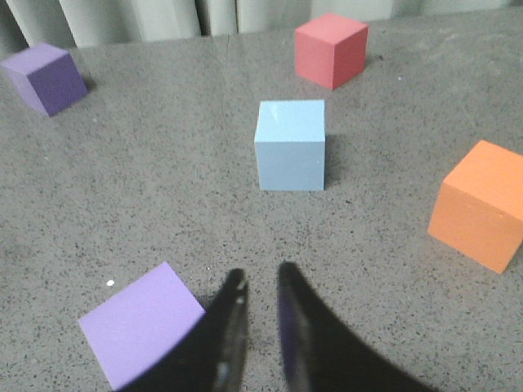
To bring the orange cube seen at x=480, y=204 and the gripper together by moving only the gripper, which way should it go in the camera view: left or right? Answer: right
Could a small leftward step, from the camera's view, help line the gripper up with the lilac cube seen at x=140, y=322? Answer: yes
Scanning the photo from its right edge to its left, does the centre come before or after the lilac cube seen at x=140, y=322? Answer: before
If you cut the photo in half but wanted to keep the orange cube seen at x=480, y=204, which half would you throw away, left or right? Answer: left
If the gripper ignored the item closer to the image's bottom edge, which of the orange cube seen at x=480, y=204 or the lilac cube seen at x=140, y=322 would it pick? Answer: the orange cube
